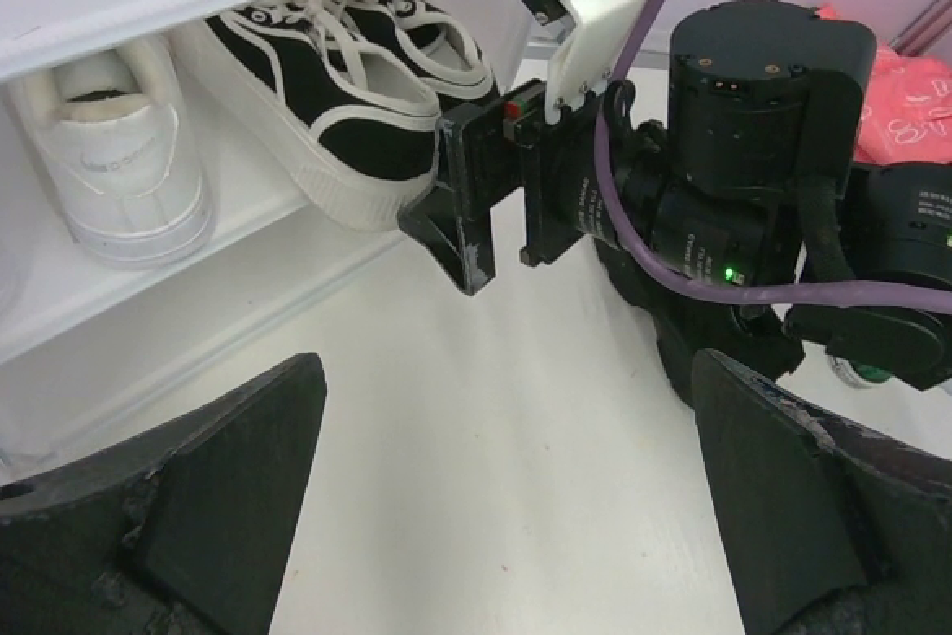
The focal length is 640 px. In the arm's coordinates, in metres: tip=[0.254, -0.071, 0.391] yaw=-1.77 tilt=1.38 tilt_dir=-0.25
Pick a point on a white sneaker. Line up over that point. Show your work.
White sneaker: pixel (101, 116)
Spot straight below the gripper: (368, 539)
Gap right in the picture ≈ -0.152 m
Gap up in the picture ≈ 0.141 m
Picture right, in the arm's axes = (cos(yaw), sin(yaw)) = (cos(-1.77), sin(-1.77)) = (-0.198, -0.980)
Picture up, in the arm's axes = (-sin(yaw), cos(yaw)) = (0.980, -0.198)
Move = gap right × picture right + gap up × picture up = -0.152 × (-0.198, -0.980) + 0.141 × (0.980, -0.198) = (0.168, 0.121) m
Target = tip + move = (0.254, -0.071) + (0.168, 0.121) = (0.422, 0.050) m
Distance to move = √(0.168² + 0.121²) = 0.207 m
Already lined up (within 0.02 m)? 0.207 ≥ 0.02, so no
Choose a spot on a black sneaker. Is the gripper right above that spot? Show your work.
Black sneaker: pixel (347, 118)
Spot straight below the gripper: (368, 539)
Gap right in the picture ≈ -0.051 m
Gap up in the picture ≈ 0.196 m
Picture right, in the arm's axes = (cos(yaw), sin(yaw)) = (cos(-1.77), sin(-1.77)) = (-0.198, -0.980)
Picture up, in the arm's axes = (-sin(yaw), cos(yaw)) = (0.980, -0.198)
Move = gap right × picture right + gap up × picture up = -0.051 × (-0.198, -0.980) + 0.196 × (0.980, -0.198) = (0.202, 0.011) m
Target = tip + move = (0.254, -0.071) + (0.202, 0.011) = (0.456, -0.060) m
Distance to move = √(0.202² + 0.011²) = 0.202 m
Lined up (within 0.02 m)? 0.202 ≥ 0.02, so no
